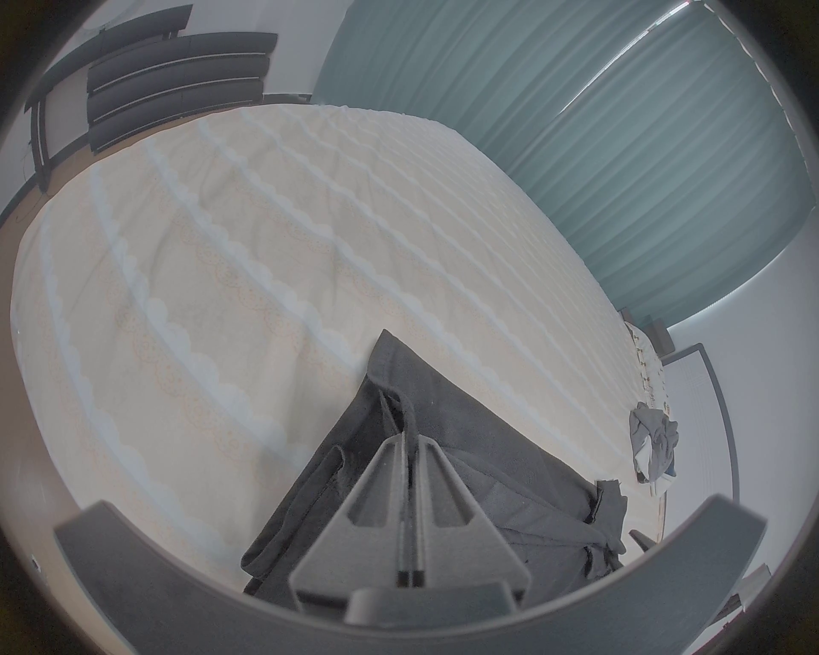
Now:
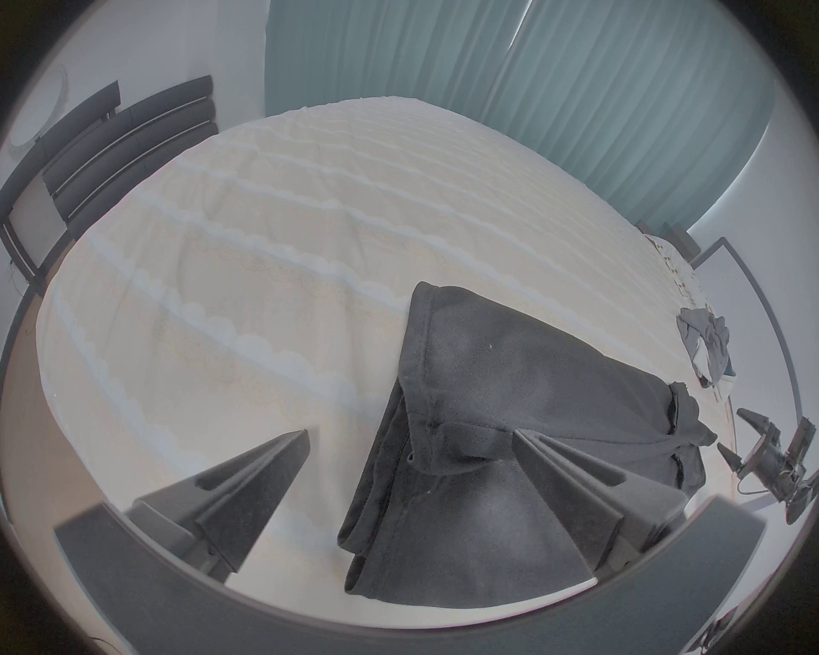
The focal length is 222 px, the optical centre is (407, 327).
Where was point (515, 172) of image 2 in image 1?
[520, 238]
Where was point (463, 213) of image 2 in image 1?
[450, 275]
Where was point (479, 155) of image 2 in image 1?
[491, 211]
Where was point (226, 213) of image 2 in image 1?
[219, 205]
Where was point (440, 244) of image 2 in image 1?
[415, 306]
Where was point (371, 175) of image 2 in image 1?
[377, 207]
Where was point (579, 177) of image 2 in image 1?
[580, 252]
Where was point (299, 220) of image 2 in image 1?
[286, 239]
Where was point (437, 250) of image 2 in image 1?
[410, 312]
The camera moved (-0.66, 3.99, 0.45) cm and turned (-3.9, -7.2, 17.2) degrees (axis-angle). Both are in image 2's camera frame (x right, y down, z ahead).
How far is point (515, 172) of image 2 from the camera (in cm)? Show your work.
Match in image 1: (520, 238)
Lens distortion: too large to triangulate
Depth ≈ 42.6 cm
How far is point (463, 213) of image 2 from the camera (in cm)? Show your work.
Match in image 1: (450, 275)
Lens distortion: too large to triangulate
Depth ≈ 24.6 cm
